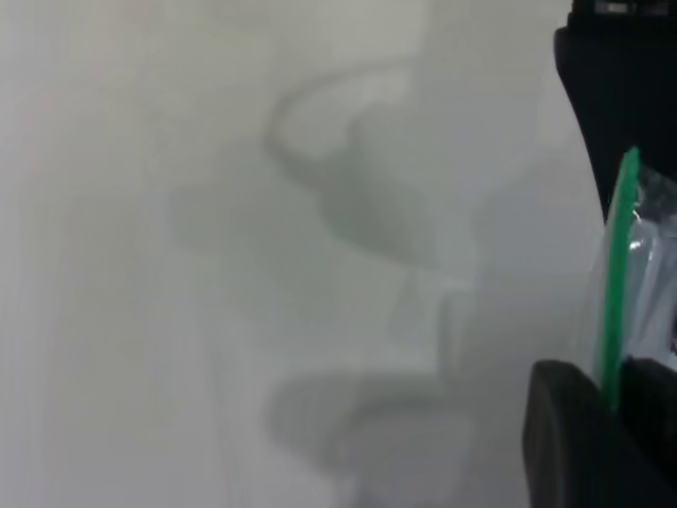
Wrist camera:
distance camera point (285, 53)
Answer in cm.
It's 28.9 cm away.

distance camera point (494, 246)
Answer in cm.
It's 26.6 cm away.

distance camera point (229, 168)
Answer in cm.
It's 27.8 cm away.

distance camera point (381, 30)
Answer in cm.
It's 29.0 cm away.

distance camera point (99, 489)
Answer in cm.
It's 24.8 cm away.

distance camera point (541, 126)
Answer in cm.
It's 27.8 cm away.

